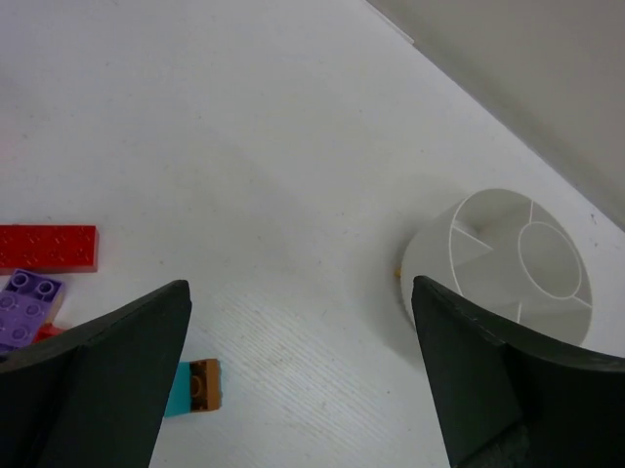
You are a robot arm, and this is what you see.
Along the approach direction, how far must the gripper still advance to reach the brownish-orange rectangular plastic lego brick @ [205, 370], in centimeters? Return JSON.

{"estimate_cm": 1}

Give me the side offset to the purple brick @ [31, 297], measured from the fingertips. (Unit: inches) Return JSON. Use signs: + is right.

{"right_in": -7}

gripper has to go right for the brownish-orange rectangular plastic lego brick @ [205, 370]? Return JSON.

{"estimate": false}

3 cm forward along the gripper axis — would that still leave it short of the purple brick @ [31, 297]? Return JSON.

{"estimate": true}

